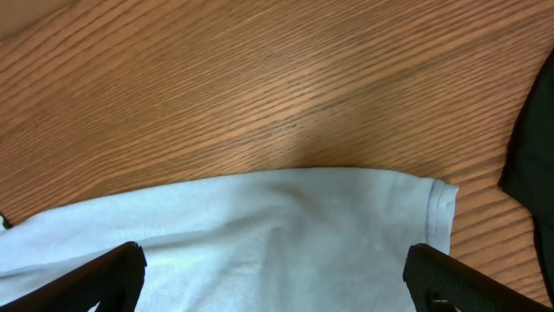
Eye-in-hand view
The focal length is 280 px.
Q: Should the operator aim the camera further right or left to push the dark cloth at (525, 183) out of the frame sooner?
A) left
B) right
A: A
Q: Suppose you stand behind the camera facing the same way. Which shoulder, left or right, is the dark cloth at (525, 183) farther from?
A) left
B) right
A: A
